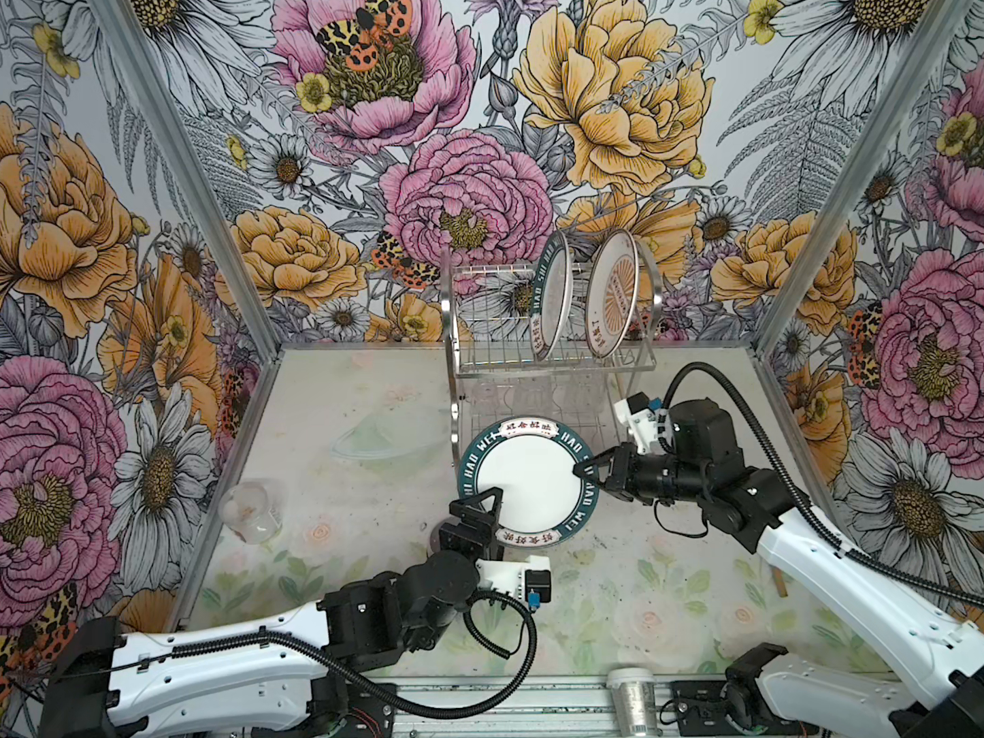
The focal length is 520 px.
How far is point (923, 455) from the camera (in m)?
0.818
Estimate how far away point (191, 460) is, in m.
0.966
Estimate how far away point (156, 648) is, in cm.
46.1
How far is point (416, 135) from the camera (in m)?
0.918
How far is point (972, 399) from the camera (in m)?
0.737
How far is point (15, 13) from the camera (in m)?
0.615
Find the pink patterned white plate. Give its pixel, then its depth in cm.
(609, 312), 85.9 cm
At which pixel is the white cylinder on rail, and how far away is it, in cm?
(634, 702), 72.3 cm
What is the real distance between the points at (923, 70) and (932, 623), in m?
0.847
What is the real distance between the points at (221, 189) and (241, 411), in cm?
46.8
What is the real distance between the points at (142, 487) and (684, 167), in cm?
109.1
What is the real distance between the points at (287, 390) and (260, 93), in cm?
58.4
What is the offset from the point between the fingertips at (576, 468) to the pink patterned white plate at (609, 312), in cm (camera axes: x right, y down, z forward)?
7.1, -24.3, 10.5
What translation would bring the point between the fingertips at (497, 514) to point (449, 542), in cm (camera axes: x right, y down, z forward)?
-6.0, 1.5, -8.4
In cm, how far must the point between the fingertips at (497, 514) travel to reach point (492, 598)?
13.7
